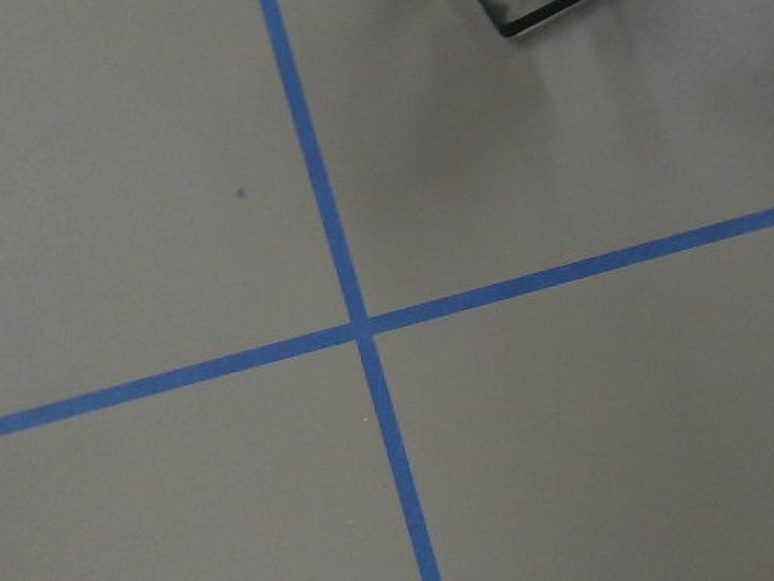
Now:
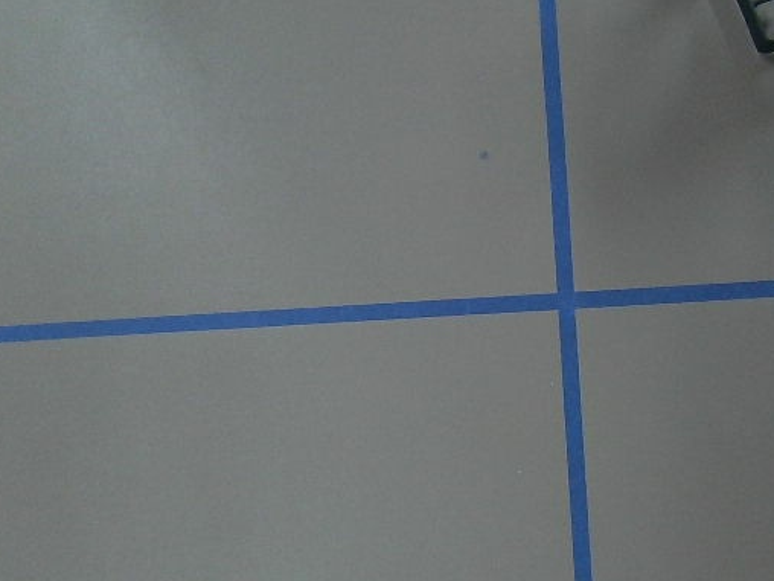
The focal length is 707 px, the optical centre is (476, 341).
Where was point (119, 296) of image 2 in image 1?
out of view
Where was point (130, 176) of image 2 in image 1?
out of view
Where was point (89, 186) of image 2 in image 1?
out of view
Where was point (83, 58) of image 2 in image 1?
out of view
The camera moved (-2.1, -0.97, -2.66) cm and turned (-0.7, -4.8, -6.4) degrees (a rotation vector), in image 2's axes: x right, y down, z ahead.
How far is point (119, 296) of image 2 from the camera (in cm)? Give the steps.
Same point in image 1: out of view, so can't triangulate
Estimated depth ≈ 43.4 cm
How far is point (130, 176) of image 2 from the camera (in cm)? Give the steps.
Same point in image 1: out of view, so can't triangulate
Estimated depth ≈ 43.8 cm
